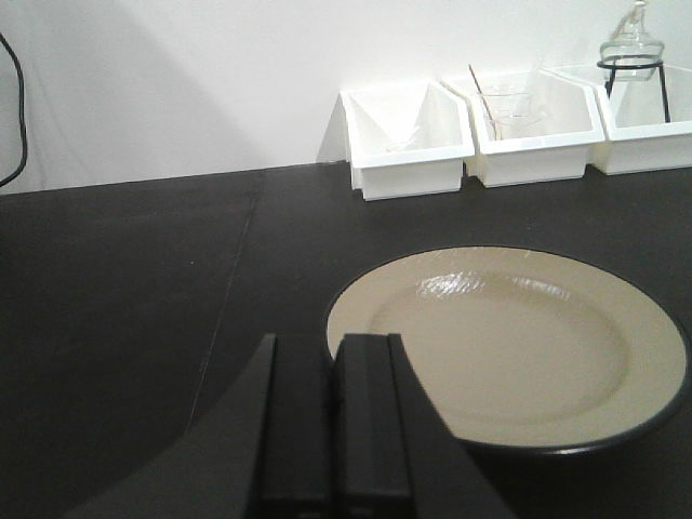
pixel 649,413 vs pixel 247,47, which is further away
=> pixel 247,47
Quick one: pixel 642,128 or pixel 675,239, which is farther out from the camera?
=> pixel 642,128
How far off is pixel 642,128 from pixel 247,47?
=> 22.3 inches
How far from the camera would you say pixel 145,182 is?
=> 35.6 inches
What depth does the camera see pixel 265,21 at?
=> 32.2 inches
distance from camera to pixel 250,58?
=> 33.1 inches
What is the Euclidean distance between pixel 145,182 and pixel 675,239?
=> 29.8 inches
